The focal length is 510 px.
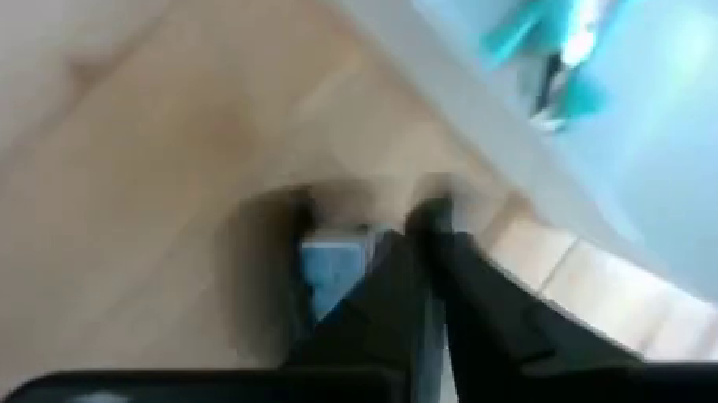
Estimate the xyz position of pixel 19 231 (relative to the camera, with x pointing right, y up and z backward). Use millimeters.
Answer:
(-89, -8, -140)

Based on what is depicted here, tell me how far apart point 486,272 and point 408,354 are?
0.028 m

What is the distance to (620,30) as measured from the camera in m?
0.203

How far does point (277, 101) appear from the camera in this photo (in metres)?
0.159

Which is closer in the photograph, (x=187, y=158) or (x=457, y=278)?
(x=457, y=278)

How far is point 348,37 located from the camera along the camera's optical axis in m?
0.163

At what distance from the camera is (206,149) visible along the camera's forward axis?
0.504ft

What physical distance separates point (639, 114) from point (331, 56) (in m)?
0.142

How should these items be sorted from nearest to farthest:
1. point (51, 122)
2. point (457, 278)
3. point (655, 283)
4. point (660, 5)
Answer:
1. point (457, 278)
2. point (51, 122)
3. point (660, 5)
4. point (655, 283)

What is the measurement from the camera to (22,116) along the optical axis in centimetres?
13.5

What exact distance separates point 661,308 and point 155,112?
0.826ft

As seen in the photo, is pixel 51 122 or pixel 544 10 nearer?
pixel 51 122

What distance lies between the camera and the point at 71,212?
5.67 inches

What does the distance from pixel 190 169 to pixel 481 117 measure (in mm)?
95

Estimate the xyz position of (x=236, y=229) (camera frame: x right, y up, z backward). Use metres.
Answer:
(-0.038, -0.009, -0.162)

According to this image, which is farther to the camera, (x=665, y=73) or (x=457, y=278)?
(x=665, y=73)

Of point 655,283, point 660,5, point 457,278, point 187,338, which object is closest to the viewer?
point 457,278

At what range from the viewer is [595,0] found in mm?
163

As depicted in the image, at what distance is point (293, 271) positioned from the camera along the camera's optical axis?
0.172m

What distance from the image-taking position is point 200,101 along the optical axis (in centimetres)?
15.0

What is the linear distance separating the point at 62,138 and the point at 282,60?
63mm

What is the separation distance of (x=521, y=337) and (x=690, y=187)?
0.594 feet

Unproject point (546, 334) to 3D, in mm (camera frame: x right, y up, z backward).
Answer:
(24, -17, -65)
